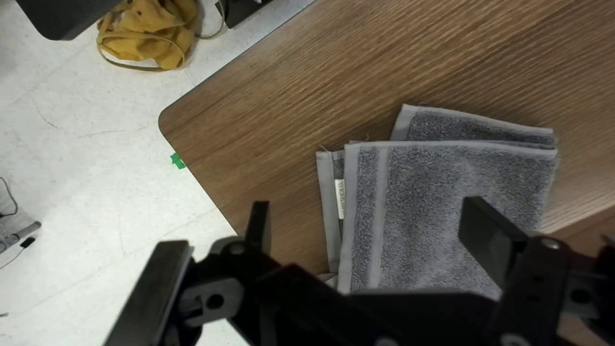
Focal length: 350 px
[request] Give me the range from the camera to the point at (423, 265). Reply in plain English.
[reply] Maybe 0.344 metres.
[request] is the point at (120, 245) further away than 0.7 metres from cam
[reply] Yes
[request] Tell me the distance from the viewpoint to the point at (361, 194). Reply in plain English.
[reply] I'd estimate 0.326 metres.
[request] what is distance between the point at (361, 194) and the point at (91, 87)
Reply in plain English.
[reply] Around 1.045 metres.
[request] How far away does the point at (42, 87) sit from the point where this was shot? Reply in plain English.
[reply] 1.071 metres, roughly.
